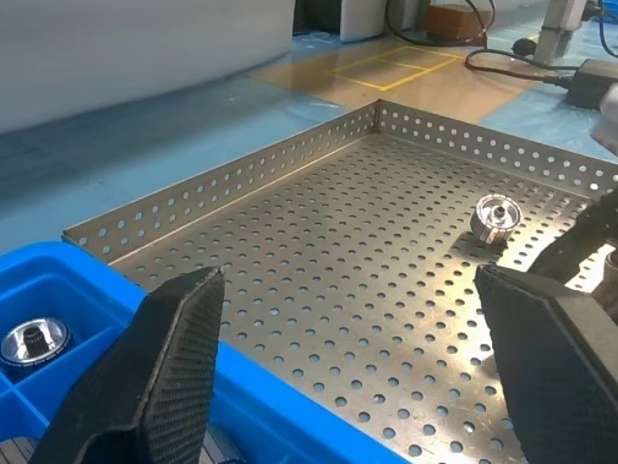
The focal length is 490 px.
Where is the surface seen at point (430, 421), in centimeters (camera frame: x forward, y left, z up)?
(24.1, -6.1, -9.6)

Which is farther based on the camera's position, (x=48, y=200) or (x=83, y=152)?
(x=83, y=152)

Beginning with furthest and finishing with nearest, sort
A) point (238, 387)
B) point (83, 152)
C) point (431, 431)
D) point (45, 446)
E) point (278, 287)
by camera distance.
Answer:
point (83, 152)
point (278, 287)
point (431, 431)
point (238, 387)
point (45, 446)

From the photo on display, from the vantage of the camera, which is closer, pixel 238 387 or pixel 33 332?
pixel 238 387

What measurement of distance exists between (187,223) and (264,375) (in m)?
0.219

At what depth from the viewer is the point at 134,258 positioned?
13.80 inches

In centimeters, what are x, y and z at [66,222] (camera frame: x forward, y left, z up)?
(38.2, 19.5, 0.8)

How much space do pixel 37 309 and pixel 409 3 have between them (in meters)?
1.013

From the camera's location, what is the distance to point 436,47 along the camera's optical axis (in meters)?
0.981

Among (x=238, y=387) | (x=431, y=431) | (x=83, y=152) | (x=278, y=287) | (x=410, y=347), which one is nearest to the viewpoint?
(x=238, y=387)

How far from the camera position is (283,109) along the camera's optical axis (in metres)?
0.628

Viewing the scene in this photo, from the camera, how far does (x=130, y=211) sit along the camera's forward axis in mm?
345

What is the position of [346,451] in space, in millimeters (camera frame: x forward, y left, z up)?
(172, -14, -79)

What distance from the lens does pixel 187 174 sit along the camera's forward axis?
1.513ft

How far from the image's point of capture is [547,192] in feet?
1.511

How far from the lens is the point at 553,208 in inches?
17.12

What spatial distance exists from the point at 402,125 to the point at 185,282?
50.7 centimetres

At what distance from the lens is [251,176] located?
0.435 metres

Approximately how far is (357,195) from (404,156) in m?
0.114

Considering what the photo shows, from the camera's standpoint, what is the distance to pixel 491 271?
103 millimetres

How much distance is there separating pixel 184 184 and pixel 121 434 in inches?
12.99

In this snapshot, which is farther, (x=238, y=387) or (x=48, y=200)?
(x=48, y=200)

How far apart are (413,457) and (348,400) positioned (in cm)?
4.3
